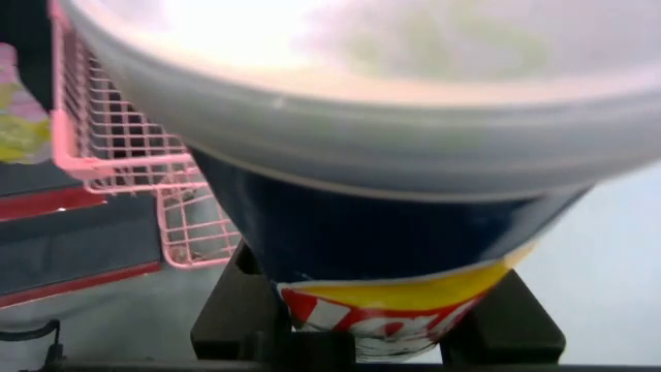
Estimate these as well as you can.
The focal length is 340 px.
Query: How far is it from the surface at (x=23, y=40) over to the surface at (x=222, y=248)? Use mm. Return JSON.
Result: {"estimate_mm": 692}
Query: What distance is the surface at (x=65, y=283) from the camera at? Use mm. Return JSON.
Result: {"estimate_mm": 856}
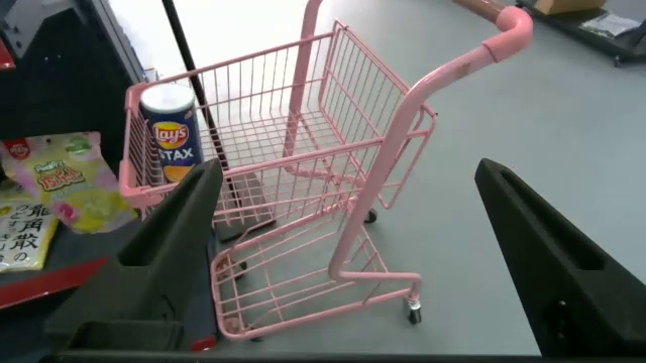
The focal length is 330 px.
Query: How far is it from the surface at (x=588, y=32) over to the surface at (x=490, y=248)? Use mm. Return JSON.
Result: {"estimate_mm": 1944}
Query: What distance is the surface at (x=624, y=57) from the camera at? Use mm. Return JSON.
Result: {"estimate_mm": 2127}
